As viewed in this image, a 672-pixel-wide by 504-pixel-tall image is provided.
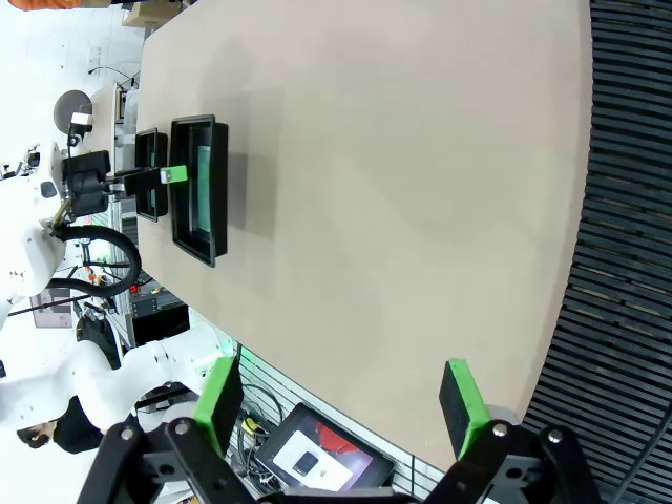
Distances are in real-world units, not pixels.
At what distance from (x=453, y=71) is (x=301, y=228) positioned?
24.5cm

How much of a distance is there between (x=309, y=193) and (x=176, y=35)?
50.8 centimetres

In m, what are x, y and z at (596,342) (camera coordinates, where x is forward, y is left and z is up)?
(0.215, -0.184, -0.057)

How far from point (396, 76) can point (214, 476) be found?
0.34m

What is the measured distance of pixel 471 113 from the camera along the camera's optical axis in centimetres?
27.6

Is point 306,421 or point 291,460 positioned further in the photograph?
point 306,421

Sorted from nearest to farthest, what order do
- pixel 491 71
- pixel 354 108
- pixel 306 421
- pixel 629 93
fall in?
pixel 629 93 < pixel 491 71 < pixel 354 108 < pixel 306 421

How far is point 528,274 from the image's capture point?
0.27m

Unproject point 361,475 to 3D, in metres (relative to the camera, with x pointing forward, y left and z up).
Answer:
(0.581, -0.046, -0.370)

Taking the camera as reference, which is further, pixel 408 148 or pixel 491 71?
pixel 408 148

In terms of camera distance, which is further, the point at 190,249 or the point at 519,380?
the point at 190,249

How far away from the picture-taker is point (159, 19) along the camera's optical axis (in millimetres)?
2259

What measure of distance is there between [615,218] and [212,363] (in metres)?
0.90

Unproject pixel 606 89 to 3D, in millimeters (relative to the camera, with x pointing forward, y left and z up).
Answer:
(181, -178, 113)

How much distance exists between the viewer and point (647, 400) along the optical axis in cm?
18.8

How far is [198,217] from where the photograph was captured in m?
0.53

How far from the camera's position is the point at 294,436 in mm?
681

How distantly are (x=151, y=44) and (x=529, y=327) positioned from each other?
91.9 centimetres

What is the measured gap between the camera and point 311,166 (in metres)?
0.41

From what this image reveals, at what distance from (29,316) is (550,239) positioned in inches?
131.60

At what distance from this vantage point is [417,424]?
36.7cm

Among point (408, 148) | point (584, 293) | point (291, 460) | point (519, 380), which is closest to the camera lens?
point (584, 293)

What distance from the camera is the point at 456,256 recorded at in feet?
1.02
